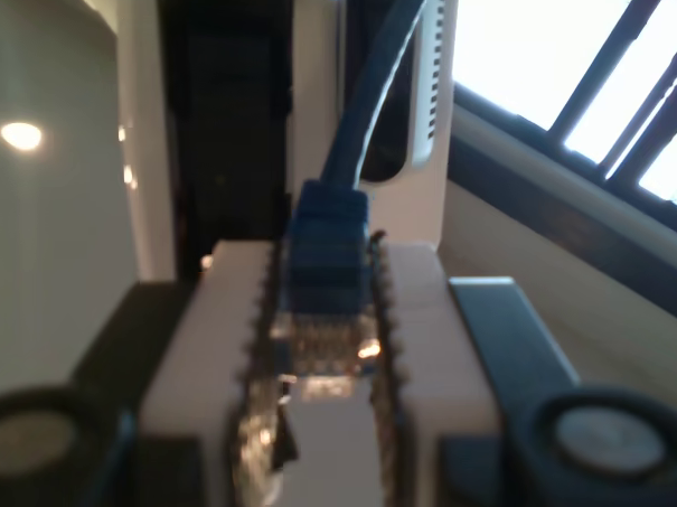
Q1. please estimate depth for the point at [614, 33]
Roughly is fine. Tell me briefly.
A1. Maybe 2.0 meters.

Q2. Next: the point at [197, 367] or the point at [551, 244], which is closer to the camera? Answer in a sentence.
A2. The point at [197, 367] is closer.

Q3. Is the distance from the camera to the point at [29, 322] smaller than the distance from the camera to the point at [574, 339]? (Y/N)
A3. Y

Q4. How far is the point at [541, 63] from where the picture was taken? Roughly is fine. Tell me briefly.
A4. Depth: 2.1 meters.

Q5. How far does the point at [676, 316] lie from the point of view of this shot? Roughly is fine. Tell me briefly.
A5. Estimated at 2.1 meters.

